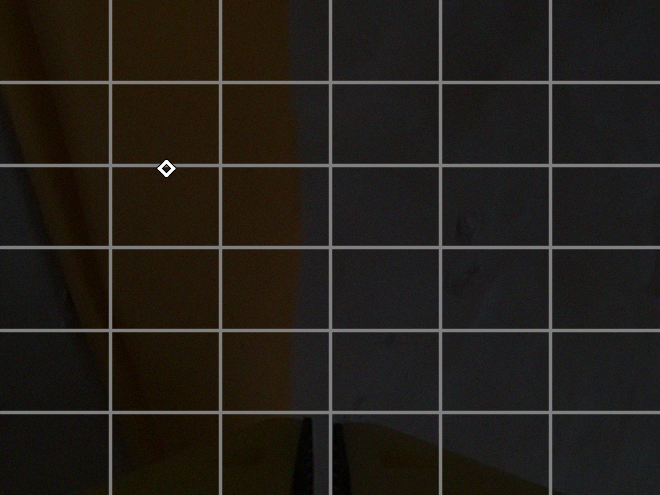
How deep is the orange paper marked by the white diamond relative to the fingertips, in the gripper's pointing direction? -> 2.4 centimeters
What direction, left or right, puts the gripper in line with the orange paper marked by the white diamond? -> left
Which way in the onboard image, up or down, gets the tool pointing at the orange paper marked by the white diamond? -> up
